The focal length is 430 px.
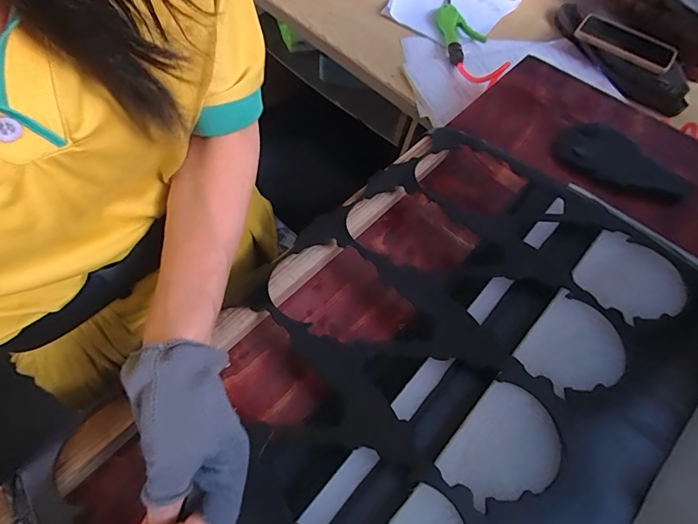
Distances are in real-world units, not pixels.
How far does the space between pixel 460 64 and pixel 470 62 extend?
0.04 metres

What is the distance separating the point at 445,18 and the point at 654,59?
36.5 centimetres

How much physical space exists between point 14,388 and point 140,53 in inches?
57.44

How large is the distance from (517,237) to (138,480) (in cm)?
39.5

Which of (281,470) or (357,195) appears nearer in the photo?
(281,470)

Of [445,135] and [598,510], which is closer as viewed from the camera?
[598,510]

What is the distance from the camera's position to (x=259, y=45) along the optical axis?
32.6 cm

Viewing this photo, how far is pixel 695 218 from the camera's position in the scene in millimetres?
520

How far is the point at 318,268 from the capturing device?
42.6 centimetres

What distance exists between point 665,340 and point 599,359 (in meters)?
0.07

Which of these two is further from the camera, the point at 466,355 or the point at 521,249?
the point at 521,249

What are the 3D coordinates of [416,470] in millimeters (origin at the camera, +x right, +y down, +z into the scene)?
(46, 143, 301)

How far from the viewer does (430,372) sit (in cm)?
35.2

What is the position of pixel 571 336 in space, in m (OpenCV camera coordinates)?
(0.182, 0.060, 0.362)

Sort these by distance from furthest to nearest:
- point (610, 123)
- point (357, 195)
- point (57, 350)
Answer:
point (610, 123) > point (357, 195) > point (57, 350)

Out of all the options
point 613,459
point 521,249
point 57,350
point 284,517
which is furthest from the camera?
point 521,249

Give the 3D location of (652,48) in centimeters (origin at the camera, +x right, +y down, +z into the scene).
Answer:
(53.5, -37.8, 77.0)

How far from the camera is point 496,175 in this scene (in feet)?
1.79

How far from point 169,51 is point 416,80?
608 mm

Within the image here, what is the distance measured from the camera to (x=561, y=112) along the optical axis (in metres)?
0.61

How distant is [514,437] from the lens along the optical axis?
1.035 ft

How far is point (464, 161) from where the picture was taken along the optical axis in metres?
0.55

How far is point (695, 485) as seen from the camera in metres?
0.32
